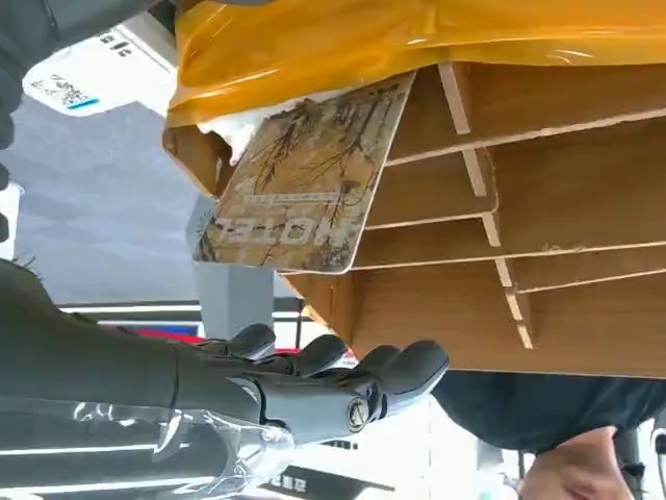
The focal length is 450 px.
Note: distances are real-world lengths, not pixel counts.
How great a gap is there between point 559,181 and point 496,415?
67.4cm

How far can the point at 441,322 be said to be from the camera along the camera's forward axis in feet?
0.786

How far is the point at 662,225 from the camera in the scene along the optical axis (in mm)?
137

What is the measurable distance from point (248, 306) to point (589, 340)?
115.2cm

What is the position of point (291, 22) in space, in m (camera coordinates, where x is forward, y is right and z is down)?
(0.134, -0.012, -0.068)

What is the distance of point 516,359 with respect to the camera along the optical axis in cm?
21.6

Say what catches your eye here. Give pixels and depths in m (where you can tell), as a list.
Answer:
- card (303, 177)
- tray (596, 207): 0.148 m

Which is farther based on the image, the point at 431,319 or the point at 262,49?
the point at 431,319

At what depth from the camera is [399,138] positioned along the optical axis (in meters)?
0.136

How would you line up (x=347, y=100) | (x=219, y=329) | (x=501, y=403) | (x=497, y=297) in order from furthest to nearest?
(x=219, y=329), (x=501, y=403), (x=497, y=297), (x=347, y=100)

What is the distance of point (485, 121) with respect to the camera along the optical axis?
12.4cm

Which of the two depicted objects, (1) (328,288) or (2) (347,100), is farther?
(1) (328,288)

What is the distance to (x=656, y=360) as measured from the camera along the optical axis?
0.189 meters

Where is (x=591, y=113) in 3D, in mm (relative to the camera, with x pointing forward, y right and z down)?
(112, 63, -33)

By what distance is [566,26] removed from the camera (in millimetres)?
100

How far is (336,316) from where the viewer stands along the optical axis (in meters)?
0.250

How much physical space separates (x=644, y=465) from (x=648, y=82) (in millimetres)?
1730

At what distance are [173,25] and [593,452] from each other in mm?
829
